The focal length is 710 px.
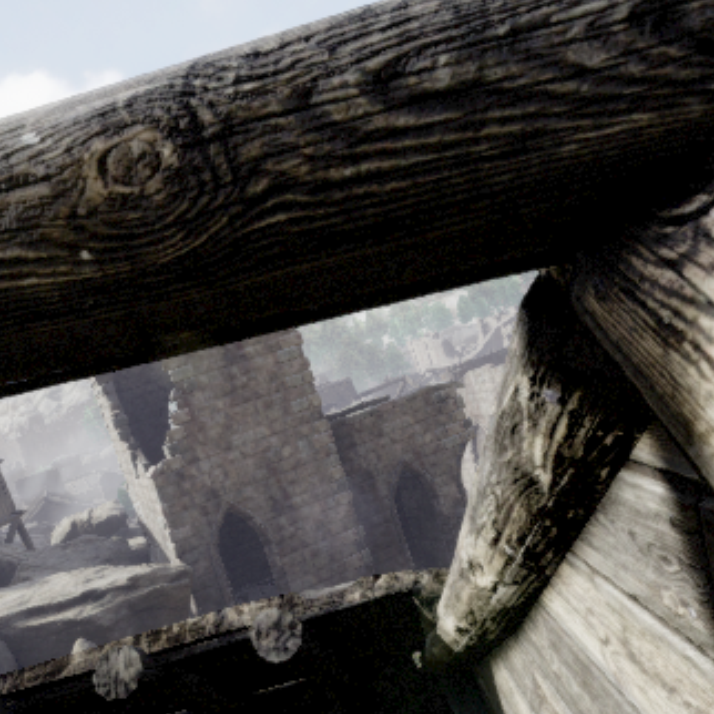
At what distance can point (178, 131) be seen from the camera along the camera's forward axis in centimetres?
99

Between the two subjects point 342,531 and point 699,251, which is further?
point 342,531

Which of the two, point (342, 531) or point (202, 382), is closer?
point (202, 382)

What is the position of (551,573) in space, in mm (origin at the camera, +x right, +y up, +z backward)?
(533, -620, -2066)

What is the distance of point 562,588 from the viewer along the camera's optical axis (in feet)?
6.62

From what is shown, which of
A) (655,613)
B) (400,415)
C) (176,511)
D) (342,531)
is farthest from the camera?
(400,415)

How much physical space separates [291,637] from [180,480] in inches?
705

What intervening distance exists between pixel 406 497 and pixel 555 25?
2828 centimetres

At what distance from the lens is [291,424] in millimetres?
22560

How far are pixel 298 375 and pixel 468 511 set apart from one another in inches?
817

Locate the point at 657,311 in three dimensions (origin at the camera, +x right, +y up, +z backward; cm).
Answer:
(36, 5, -94)

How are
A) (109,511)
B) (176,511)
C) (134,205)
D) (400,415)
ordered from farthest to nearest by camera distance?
(109,511) → (400,415) → (176,511) → (134,205)

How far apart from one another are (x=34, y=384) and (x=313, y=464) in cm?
2184

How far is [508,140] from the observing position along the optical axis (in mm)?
975

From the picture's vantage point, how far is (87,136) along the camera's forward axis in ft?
3.30

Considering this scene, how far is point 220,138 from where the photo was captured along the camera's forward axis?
0.99 meters

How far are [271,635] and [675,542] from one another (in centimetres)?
283

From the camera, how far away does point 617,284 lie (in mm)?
1028

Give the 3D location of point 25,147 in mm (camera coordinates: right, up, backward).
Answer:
(-492, 307, -1017)

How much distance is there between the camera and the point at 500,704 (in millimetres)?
3600

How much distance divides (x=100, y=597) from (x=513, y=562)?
18.7 m

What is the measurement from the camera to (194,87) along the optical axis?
3.35 feet

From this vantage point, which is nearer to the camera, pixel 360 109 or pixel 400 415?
pixel 360 109
